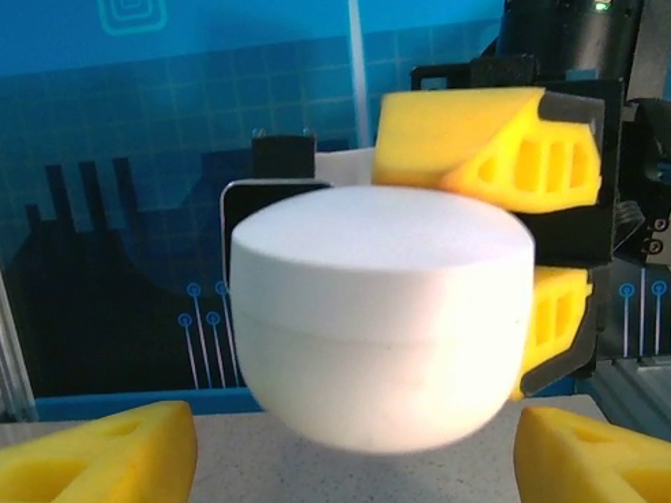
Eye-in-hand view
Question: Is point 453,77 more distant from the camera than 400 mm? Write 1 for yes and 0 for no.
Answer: 0

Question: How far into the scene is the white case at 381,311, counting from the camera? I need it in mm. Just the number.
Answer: 68

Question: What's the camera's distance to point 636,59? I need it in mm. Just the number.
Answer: 224

